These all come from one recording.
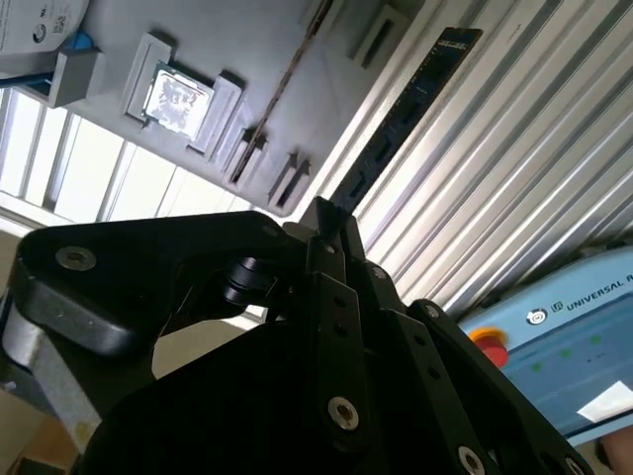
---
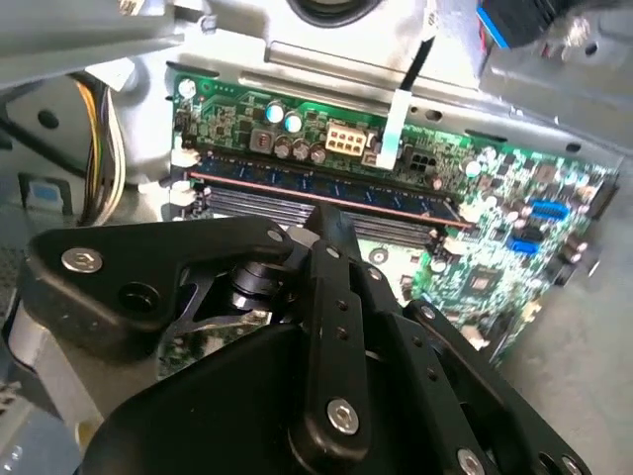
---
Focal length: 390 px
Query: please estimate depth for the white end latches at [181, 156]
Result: ~7.3 inches
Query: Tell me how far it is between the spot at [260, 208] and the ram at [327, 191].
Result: ~1.5 inches
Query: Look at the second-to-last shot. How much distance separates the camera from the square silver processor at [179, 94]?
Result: ~9.7 inches
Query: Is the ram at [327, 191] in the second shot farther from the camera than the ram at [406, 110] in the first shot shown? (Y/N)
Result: Y
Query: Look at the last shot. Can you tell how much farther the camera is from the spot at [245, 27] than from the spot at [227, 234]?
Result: ~3.4 inches
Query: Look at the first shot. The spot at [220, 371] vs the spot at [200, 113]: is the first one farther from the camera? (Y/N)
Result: N
